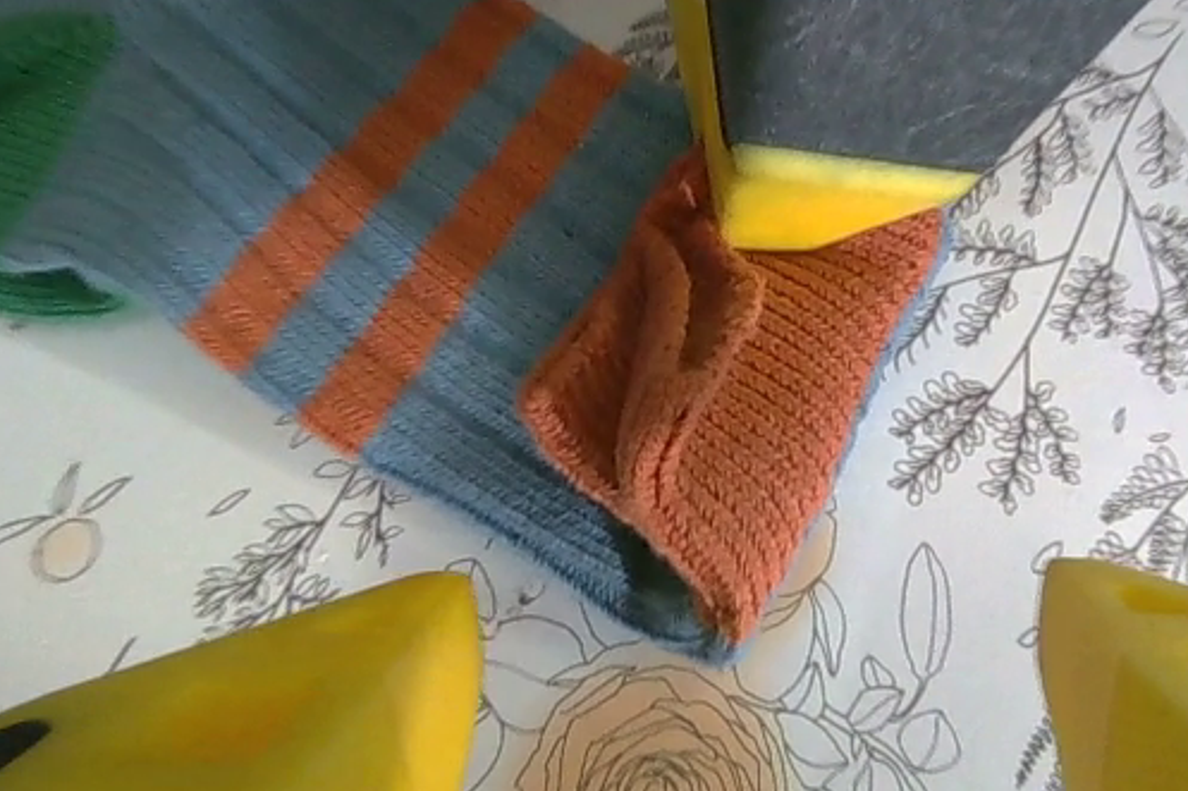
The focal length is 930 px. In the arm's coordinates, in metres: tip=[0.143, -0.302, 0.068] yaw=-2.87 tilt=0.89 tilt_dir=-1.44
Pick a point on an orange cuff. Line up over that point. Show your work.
Orange cuff: at (703, 388)
Where the gripper would land: (712, 630)
Gap right in the image ~ -0.004 m
Gap up in the image ~ 0.026 m
Image right, in the arm's axes = (cos(yaw), sin(yaw)) = (cos(-2.87), sin(-2.87)) = (-0.963, -0.268)
Image up, in the arm's axes = (-sin(yaw), cos(yaw)) = (0.268, -0.963)
Move = gap right * image right + gap up * image up = -0.004 * (-0.963, -0.268) + 0.026 * (0.268, -0.963) = (0.011, -0.024) m
New position = tip + move = (0.143, -0.302) + (0.011, -0.024) = (0.154, -0.326) m
Length of the move = sqrt(0.011**2 + (-0.024)**2) = 0.026 m
Lined up before moving (within 0.02 m)? 0.026 >= 0.02, so no
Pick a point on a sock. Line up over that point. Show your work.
Sock: at (252, 120)
Where the gripper would land: (712, 630)
Gap right in the image ~ -0.073 m
Gap up in the image ~ 0.074 m
Image right, in the arm's axes = (cos(yaw), sin(yaw)) = (cos(-2.87), sin(-2.87)) = (-0.963, -0.268)
Image up, in the arm's axes = (-sin(yaw), cos(yaw)) = (0.268, -0.963)
Move = gap right * image right + gap up * image up = -0.073 * (-0.963, -0.268) + 0.074 * (0.268, -0.963) = (0.090, -0.052) m
New position = tip + move = (0.143, -0.302) + (0.090, -0.052) = (0.233, -0.354) m
Length of the move = sqrt(0.090**2 + (-0.052)**2) = 0.104 m
Lined up before moving (within 0.02 m)? 0.104 >= 0.02, so no
